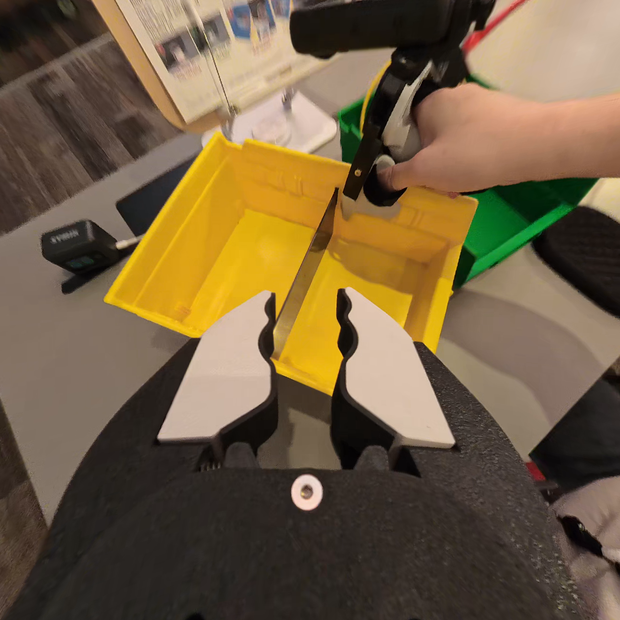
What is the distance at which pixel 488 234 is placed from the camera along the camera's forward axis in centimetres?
41.5

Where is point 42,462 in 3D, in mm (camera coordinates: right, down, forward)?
(-345, 197, 336)

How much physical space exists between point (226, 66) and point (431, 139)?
0.883 ft

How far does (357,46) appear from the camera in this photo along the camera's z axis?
0.592 ft

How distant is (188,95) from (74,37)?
2770 millimetres

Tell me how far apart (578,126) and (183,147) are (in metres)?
0.567

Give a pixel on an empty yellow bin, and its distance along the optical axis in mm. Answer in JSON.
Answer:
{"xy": [201, 255], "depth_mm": 337}

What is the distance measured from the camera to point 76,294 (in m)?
0.410

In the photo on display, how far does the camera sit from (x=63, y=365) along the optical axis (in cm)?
37.6

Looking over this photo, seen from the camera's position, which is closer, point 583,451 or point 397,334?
point 397,334

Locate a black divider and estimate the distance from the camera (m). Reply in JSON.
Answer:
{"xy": [308, 261], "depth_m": 0.301}

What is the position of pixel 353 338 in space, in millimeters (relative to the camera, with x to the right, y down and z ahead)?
(16, 11, 95)

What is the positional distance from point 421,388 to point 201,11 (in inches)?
16.43

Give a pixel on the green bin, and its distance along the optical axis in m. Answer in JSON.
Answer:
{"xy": [503, 228], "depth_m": 0.417}

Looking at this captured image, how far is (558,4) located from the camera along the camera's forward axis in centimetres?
61.4

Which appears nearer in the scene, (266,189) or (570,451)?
(266,189)

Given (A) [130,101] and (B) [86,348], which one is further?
(A) [130,101]

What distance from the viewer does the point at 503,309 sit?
377 mm

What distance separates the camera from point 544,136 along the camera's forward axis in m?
0.163

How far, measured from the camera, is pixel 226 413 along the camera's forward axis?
68 mm
